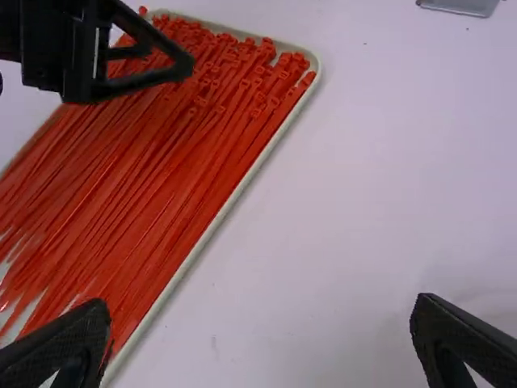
The white shallow plastic dish @ (x=283, y=46) sideways from the fingers: how far?
21 millimeters to the right.
What vertical jog, in the end effector's frame, puts the fingertips in line with the white shallow plastic dish @ (x=283, y=46)?
Should be 71 millimeters up.
If we only count the gripper's forward direction, how far is the white shallow plastic dish @ (x=283, y=46) from the fingertips?
Still 273 millimeters.
